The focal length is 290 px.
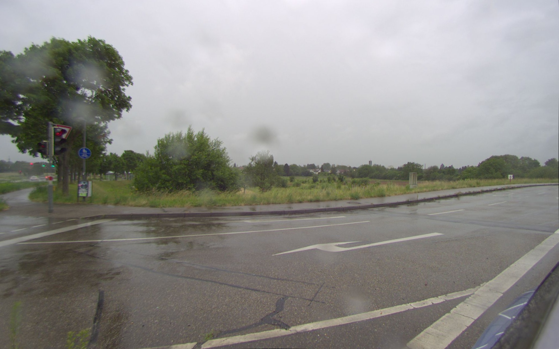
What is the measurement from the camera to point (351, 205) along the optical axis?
13579 millimetres

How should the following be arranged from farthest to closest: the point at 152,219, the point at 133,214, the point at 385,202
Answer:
the point at 385,202 → the point at 133,214 → the point at 152,219

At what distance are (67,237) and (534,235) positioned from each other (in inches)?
897

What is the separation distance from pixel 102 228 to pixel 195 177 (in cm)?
1231

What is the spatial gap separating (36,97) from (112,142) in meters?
6.47

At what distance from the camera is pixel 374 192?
1778cm

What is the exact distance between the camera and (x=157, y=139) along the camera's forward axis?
2478cm

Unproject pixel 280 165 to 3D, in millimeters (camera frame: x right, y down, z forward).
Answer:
(860, -1018, 49881)

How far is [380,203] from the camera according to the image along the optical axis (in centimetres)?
1454

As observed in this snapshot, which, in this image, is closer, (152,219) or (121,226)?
(121,226)

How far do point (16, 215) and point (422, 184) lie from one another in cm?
2725

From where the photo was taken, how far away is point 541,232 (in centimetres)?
733

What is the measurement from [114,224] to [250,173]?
1546 inches

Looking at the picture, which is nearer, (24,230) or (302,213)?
(24,230)

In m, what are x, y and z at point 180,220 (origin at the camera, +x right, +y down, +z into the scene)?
(-3.32, 1.66, 10.07)

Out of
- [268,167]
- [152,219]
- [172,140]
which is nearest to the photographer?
[152,219]

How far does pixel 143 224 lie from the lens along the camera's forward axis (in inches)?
359

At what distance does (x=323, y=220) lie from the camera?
981cm

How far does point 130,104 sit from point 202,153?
563 centimetres

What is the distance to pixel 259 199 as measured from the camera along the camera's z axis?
1498cm

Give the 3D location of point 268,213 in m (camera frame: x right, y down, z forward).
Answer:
(-0.29, 1.68, 11.82)

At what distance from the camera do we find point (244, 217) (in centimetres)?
1082

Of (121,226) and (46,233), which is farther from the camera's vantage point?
(121,226)
